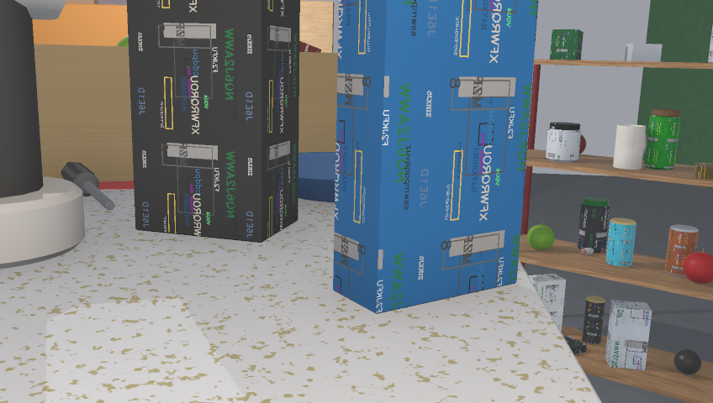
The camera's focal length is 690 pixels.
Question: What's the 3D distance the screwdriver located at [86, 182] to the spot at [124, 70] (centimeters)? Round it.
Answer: 12

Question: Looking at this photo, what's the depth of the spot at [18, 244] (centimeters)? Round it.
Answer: 37

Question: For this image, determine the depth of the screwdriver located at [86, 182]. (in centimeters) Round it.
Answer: 54

